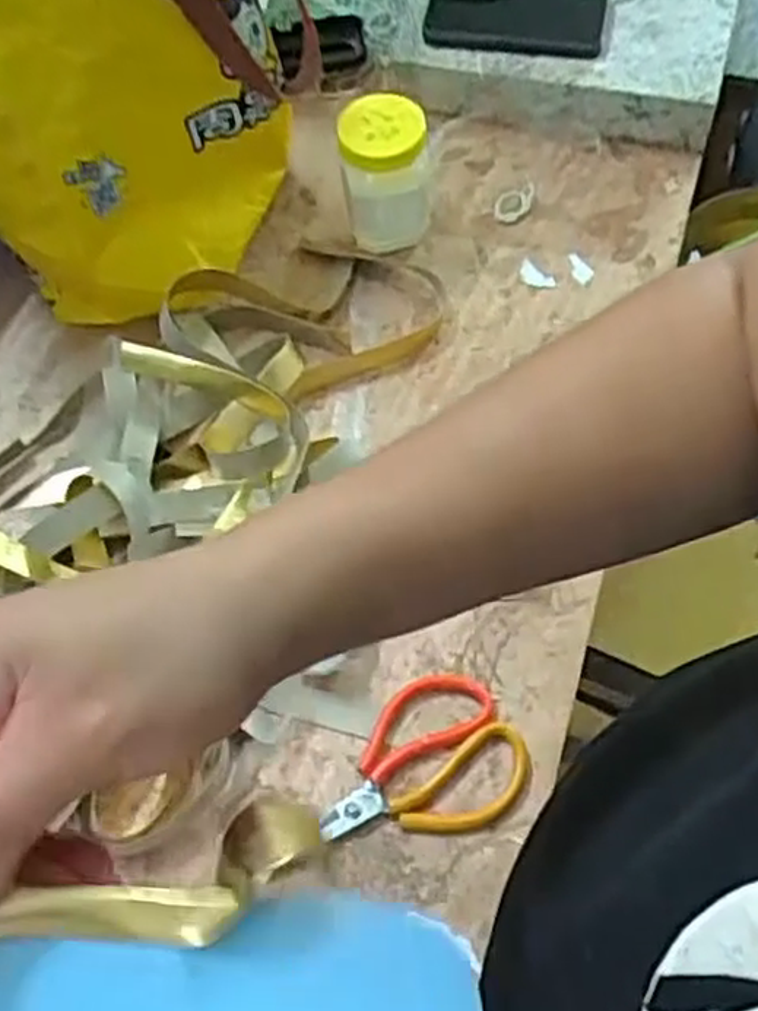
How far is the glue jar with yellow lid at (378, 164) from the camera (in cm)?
83.1
